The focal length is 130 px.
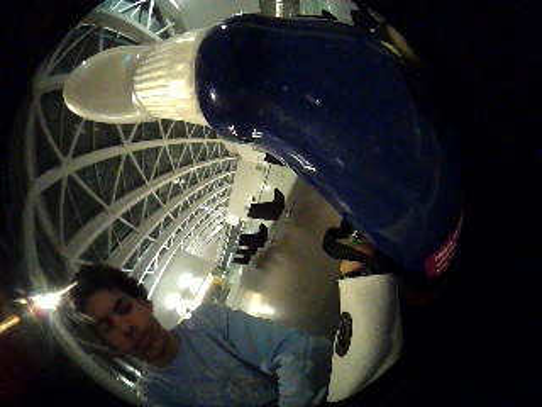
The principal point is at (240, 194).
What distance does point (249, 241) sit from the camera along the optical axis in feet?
13.330
